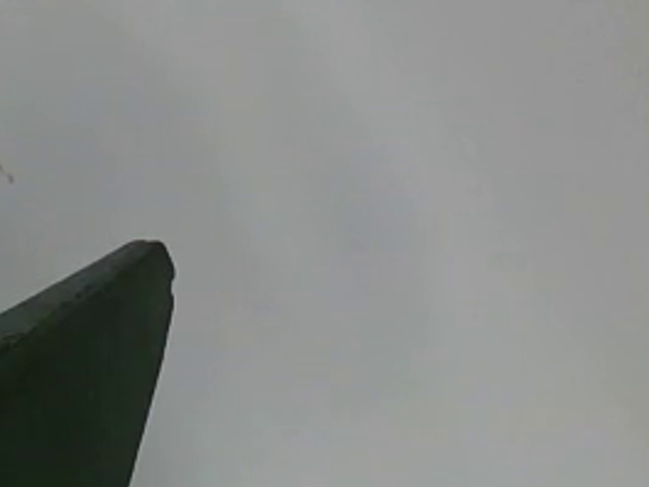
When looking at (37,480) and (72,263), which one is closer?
(37,480)

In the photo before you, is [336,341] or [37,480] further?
[336,341]

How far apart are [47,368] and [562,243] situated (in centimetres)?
27.2

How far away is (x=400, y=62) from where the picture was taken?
0.351 m

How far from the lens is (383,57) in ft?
1.152

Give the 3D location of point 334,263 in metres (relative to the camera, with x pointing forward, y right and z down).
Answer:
(0.351, 0.005, 0.006)

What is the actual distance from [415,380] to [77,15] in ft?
0.590

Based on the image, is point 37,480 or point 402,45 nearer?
point 37,480

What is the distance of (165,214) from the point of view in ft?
1.141

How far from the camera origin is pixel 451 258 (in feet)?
1.155

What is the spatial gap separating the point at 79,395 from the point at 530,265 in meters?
0.258

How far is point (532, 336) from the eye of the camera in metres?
0.353

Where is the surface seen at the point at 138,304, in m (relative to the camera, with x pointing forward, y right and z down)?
(0.138, -0.025, 0.008)

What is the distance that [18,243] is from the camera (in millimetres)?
345

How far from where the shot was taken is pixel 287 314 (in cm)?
35.0

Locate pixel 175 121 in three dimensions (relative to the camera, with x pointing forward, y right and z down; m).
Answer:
(0.348, -0.052, -0.045)

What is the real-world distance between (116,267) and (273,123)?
22.4 cm

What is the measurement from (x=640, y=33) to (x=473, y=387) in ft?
0.499

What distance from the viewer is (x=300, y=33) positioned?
1.149ft

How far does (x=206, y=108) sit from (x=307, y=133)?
0.037 meters

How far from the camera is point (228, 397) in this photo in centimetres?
35.0
